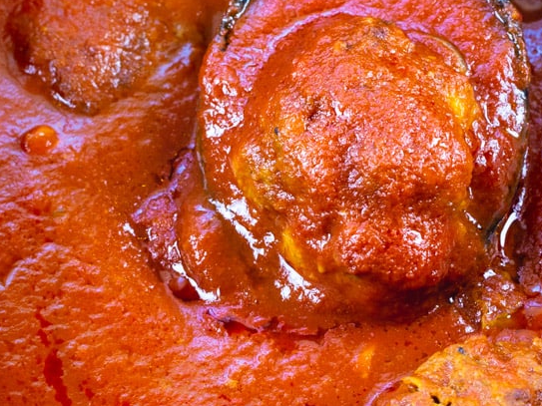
[request] how wide the meatball at pixel (365, 155) is? Reply in plain English.
[reply] Around 2.4 in, I'd say.
[request] What depth would a depth sensor at the camera report for the meatball at pixel (365, 155)? Reply in plain English.
[reply] Estimated at 17.3 in.
